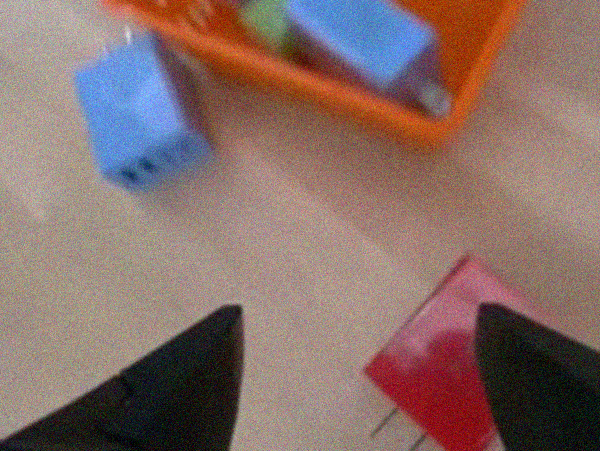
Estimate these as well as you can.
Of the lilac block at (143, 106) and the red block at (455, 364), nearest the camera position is the red block.
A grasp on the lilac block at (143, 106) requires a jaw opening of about 47 millimeters.
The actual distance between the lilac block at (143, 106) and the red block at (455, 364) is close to 165 millimeters.
